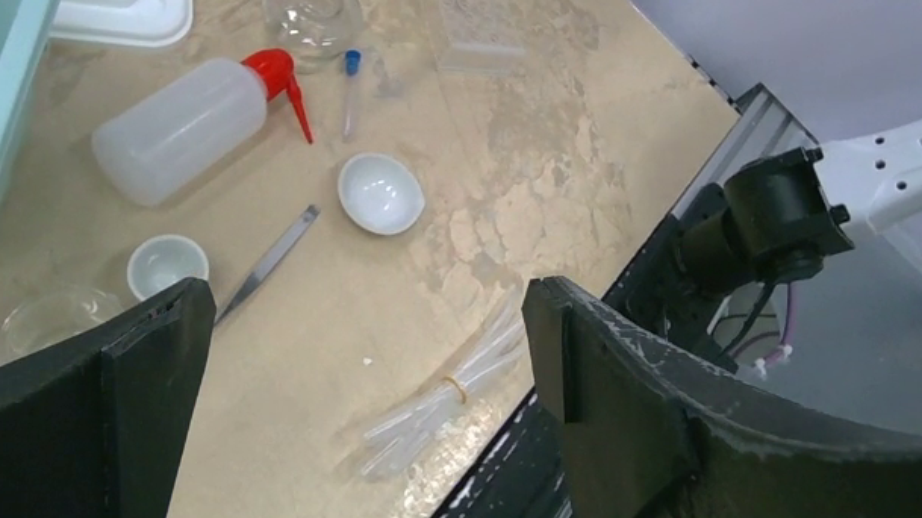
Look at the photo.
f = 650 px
Query: Can the hand, opened 1 inch, get around the smaller white bowl near (377, 187)?
Result: No
Query: How far do you reckon the red nozzle near (271, 62) is from the smaller white bowl near (377, 187)? Round it. Write numbers in words.
Result: Five inches
Query: Depth to the red nozzle, please. Round it. Write numbers in words.
Result: Eighteen inches
Query: What's the distance to the smaller white bowl near (377, 187) from the camera position? Round it. Write numbers in words.
Result: Nineteen inches
Query: Where along the depth axis is the squeeze bottle, counting from the camera? Round it. Write numbers in words.
Result: Fifteen inches
